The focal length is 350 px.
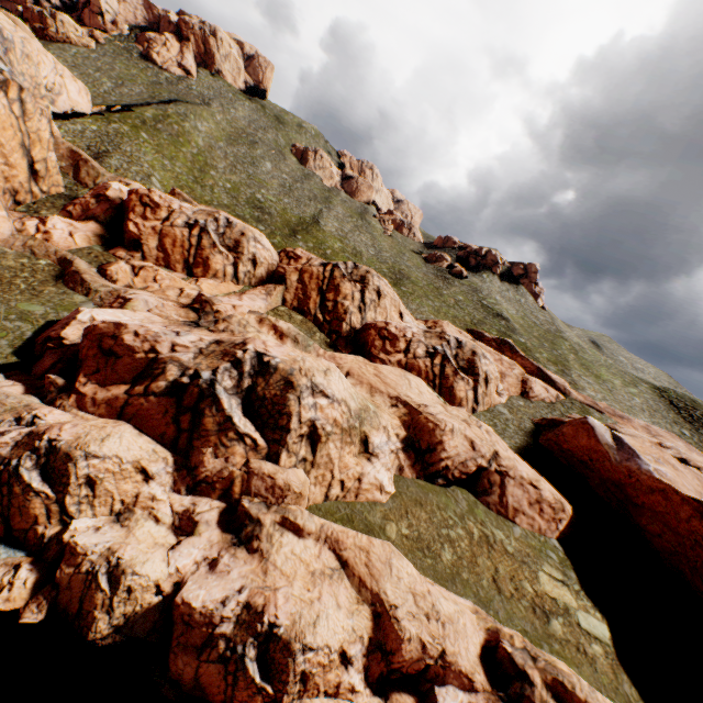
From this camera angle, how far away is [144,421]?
18.6 m

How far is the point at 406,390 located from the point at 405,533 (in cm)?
1320

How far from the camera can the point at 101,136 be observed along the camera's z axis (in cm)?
5212

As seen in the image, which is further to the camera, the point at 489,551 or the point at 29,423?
the point at 489,551

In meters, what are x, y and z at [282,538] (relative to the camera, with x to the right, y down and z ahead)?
(-3.37, 9.19, 17.25)

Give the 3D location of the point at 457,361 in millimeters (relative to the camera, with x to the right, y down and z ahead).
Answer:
(11874, 1169, 39375)

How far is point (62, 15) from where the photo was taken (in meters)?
77.8

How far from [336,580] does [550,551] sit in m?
17.8

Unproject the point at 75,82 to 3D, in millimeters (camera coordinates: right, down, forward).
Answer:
(-43349, -42143, 55156)

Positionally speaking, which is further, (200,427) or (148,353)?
(148,353)

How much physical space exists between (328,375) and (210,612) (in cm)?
1365

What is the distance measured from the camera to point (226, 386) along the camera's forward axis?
779 inches

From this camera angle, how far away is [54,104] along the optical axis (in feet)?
169

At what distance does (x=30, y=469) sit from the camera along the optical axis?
49.2 feet

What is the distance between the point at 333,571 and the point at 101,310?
23541 mm

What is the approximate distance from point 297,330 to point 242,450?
59.5 feet

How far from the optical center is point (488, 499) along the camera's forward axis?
27.2 metres

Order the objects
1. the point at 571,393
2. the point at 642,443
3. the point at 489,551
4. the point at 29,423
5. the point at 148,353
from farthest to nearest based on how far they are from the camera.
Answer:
the point at 571,393 → the point at 642,443 → the point at 489,551 → the point at 148,353 → the point at 29,423

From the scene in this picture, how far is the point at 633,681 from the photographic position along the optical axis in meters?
19.3

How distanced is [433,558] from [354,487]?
6.26 meters

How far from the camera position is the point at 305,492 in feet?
63.9

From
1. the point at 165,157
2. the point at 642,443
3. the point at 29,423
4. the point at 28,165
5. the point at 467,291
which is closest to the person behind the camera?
the point at 29,423

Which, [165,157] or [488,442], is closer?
[488,442]
